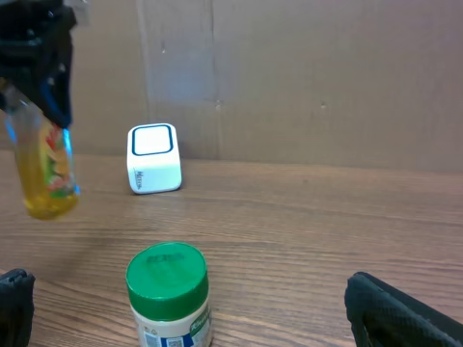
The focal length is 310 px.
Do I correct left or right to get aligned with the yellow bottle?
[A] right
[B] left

[B]

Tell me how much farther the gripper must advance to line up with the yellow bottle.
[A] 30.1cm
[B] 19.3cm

[B]

